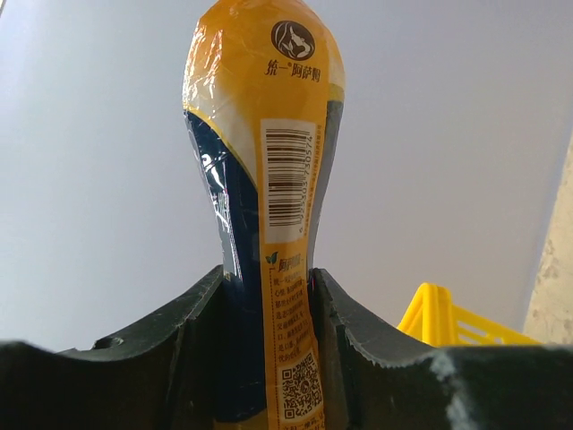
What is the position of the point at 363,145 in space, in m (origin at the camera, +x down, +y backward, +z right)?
(-0.137, -0.661, 0.136)

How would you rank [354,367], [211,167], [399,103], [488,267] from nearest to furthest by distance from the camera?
[354,367] → [211,167] → [488,267] → [399,103]

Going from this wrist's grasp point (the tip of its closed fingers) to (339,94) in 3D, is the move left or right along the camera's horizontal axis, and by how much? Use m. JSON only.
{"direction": "right", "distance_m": 0.024}

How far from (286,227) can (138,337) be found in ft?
0.162

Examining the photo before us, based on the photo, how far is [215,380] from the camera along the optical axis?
106 millimetres

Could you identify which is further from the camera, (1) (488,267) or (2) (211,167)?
(1) (488,267)

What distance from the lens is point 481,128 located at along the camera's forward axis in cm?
63.5

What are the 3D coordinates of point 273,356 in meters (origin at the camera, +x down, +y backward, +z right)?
(0.043, -0.109, -0.006)

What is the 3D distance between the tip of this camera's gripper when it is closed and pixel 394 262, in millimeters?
531

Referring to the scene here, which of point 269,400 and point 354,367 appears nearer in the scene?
point 354,367

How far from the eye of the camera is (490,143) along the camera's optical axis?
2.068 feet

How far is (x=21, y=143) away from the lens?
706 mm

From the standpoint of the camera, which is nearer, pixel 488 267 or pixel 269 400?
pixel 269 400

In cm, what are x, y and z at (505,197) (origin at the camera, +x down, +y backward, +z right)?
(-3.6, -61.9, 38.2)

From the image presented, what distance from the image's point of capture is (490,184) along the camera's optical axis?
625 millimetres

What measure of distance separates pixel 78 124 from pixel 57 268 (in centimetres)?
29.1

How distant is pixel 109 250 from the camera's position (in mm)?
683

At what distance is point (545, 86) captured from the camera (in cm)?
62.4

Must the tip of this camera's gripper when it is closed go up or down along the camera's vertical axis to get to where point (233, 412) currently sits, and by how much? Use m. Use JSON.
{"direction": "down", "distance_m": 0.037}

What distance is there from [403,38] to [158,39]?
1.564ft

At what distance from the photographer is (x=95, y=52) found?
0.691 meters

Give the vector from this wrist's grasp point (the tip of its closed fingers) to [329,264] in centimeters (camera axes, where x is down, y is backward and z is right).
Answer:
(6.3, -50.6, 7.7)

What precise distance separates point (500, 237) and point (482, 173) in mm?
120

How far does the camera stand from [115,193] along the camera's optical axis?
2.241 ft

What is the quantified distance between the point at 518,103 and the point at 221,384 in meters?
0.724

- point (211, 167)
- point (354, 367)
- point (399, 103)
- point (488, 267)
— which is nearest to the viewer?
point (354, 367)

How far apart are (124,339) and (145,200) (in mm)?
654
